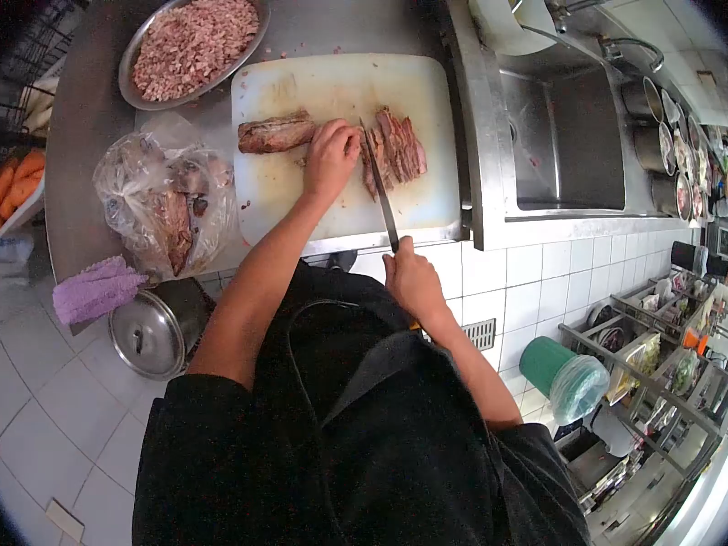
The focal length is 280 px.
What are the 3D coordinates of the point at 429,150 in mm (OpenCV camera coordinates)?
(114, -220, 458)

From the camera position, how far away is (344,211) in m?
0.46

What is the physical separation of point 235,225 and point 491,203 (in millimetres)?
447

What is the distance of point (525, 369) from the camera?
66.45 inches

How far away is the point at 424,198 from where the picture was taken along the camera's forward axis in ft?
1.60

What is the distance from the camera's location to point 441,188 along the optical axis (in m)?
0.49

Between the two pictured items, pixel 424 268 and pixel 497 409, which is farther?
pixel 424 268

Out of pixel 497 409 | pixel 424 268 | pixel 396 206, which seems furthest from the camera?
pixel 396 206

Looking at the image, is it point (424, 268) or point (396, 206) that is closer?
point (424, 268)

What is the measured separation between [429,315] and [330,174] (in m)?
0.24

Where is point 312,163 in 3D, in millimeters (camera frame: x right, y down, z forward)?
(-75, -161, 385)

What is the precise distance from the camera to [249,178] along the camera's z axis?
1.397 ft

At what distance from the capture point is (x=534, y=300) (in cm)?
154.7

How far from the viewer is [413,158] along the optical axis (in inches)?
17.46

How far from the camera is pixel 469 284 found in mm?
1421

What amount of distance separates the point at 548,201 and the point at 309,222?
2.754 feet

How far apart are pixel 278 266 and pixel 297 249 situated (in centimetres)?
4.2

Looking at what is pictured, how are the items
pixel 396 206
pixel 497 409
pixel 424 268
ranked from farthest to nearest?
1. pixel 396 206
2. pixel 424 268
3. pixel 497 409

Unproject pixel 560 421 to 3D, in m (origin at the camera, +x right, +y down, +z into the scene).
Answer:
(1.137, 0.845, 1.152)

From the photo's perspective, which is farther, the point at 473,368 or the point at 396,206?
the point at 396,206

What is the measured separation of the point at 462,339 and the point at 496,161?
31.2 centimetres

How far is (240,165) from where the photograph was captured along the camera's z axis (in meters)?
0.42

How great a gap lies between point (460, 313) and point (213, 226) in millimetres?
1351
